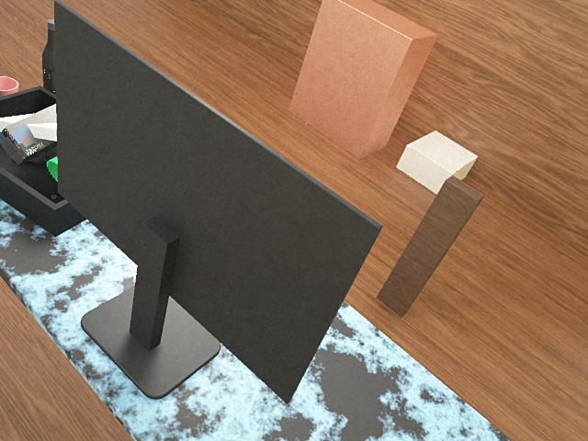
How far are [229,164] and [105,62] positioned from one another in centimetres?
24.9

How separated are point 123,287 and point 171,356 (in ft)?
0.625

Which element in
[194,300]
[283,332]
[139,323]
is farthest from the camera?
[139,323]

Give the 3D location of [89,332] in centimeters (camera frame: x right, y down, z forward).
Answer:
(-36.2, 19.8, 87.1)

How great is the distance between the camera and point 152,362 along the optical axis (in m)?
0.862

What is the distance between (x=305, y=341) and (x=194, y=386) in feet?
1.037

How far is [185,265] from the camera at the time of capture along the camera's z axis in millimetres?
751

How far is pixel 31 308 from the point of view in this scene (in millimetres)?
892

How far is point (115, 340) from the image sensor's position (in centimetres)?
87.3

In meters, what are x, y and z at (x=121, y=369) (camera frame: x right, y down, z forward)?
(-0.295, 0.255, 0.840)

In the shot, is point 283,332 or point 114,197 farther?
point 114,197

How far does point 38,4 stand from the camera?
392.7cm

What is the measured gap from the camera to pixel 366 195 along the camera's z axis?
317.4 cm

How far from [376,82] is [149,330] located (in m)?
2.714

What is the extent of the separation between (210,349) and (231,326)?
20.6cm

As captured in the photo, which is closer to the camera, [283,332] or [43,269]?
[283,332]

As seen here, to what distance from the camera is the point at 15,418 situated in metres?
1.583

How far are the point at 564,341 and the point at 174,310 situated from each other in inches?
95.68

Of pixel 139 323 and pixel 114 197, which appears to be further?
pixel 139 323

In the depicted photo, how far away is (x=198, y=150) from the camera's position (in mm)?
632

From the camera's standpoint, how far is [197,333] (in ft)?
3.063

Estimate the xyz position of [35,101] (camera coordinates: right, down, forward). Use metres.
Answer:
(-0.679, -0.313, 1.291)

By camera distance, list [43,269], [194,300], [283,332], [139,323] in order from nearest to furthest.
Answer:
[283,332], [194,300], [139,323], [43,269]
